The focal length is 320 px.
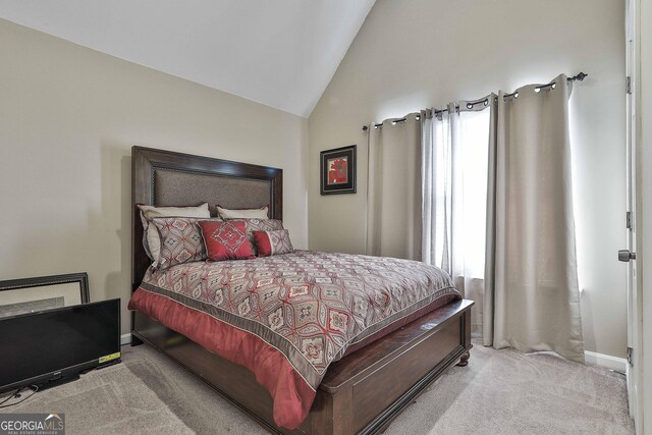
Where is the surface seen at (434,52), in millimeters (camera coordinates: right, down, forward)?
(1112, -1691, 3312)

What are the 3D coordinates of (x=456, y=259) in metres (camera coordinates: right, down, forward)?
(1.26, 0.40, 3.11)

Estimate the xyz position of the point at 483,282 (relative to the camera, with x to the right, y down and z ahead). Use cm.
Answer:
(143, 59, 293)

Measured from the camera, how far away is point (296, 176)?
442 cm

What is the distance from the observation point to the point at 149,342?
2543 mm

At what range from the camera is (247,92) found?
3795 millimetres

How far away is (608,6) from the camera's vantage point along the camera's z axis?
7.77 ft

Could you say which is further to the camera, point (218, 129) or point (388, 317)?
point (218, 129)

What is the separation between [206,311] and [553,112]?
290 cm

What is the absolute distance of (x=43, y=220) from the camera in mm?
2506

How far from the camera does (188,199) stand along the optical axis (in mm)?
3217

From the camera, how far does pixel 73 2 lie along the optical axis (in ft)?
8.11

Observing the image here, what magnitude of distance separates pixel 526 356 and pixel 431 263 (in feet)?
3.46

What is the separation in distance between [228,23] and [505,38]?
255 centimetres

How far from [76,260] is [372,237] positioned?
2780 millimetres

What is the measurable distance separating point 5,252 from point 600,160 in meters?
4.43

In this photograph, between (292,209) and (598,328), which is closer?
(598,328)

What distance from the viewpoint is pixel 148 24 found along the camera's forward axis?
2.80m

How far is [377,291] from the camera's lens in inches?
69.0

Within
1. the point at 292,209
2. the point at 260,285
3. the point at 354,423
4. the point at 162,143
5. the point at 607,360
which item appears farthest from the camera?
the point at 292,209

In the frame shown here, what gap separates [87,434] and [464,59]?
3.91 meters

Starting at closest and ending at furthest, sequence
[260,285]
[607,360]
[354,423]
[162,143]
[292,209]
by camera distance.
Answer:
[354,423], [260,285], [607,360], [162,143], [292,209]
